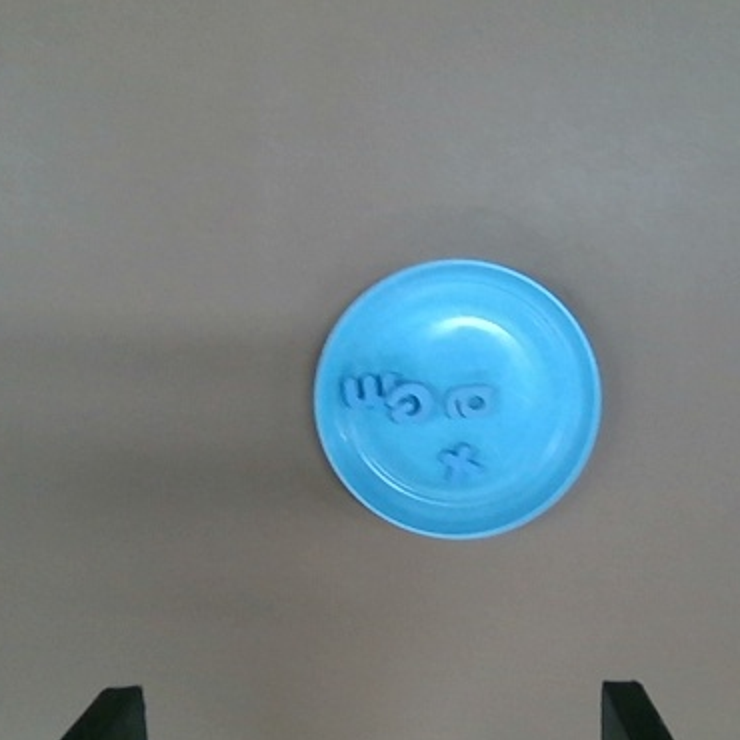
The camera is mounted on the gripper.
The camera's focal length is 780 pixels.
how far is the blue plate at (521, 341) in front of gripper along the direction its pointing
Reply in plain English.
Approximately 15.6 inches.
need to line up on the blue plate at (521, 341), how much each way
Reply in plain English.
Correction is 3.3 inches right and 2.6 inches up.
